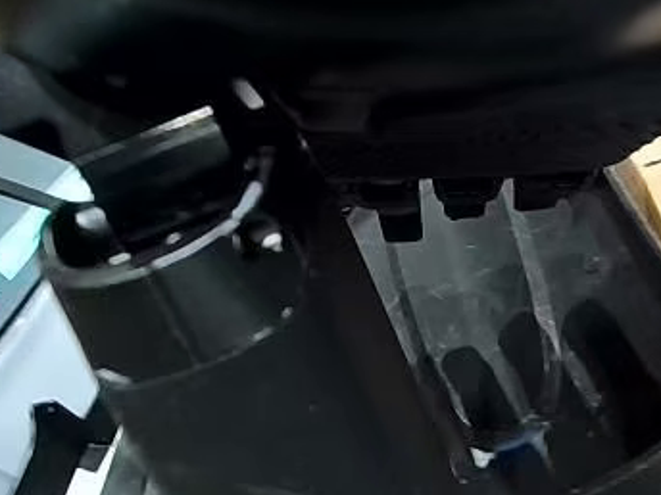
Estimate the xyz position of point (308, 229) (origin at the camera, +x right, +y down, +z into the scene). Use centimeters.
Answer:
(-0.2, -0.2, 6.3)

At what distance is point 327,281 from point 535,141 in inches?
1.24

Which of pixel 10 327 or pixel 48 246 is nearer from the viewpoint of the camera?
pixel 48 246

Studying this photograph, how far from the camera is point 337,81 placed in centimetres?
6.3

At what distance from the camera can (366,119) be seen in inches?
2.70

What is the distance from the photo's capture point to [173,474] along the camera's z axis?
2.57 inches

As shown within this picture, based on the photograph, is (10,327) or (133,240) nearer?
(133,240)

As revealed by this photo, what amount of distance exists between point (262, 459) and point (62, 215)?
0.03 meters

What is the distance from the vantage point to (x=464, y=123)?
68 millimetres

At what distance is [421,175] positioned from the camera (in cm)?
8.1

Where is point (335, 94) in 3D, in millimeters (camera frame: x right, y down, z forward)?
(1, -16, 65)

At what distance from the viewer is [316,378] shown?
6.2 centimetres

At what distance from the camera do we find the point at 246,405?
6.2 cm

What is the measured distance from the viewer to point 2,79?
68mm

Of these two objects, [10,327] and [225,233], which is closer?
[225,233]

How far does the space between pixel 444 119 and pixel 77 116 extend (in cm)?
4.0

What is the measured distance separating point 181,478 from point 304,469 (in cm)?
1.4

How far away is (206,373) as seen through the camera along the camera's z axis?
2.41 inches

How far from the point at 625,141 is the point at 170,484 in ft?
0.22

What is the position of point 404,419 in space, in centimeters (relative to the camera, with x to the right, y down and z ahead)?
(0.9, 2.1, 6.9)

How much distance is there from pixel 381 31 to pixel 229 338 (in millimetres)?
33
